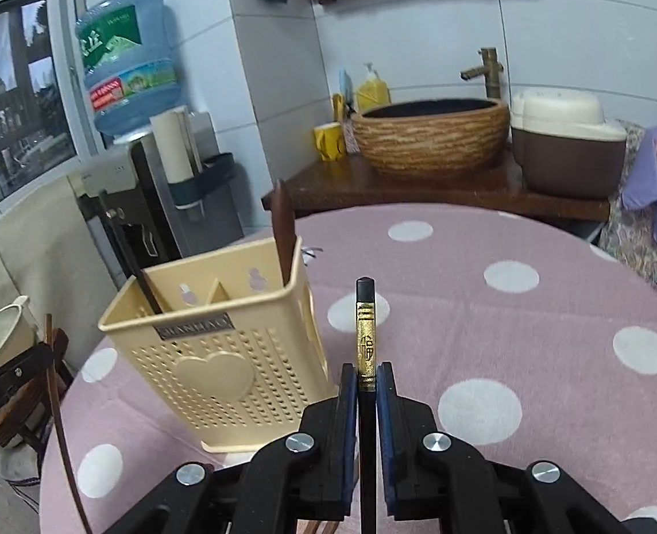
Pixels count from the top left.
In the real scene, the spot at (605, 243) and the spot at (115, 54) are separated by 45.8 in, point to point.
From the camera, the spot at (161, 104) is more distant than the spot at (247, 410) by 21.4 in.
The spot at (115, 54) is more remote from the camera than the spot at (605, 243) by 4.1 in.
The spot at (181, 92) and the spot at (516, 135) are 34.2 in apart.
The distance separating the spot at (342, 56) and the spot at (161, 104) is roughly 23.3 in.
The camera is separated from the spot at (516, 135) by 21.6 in.
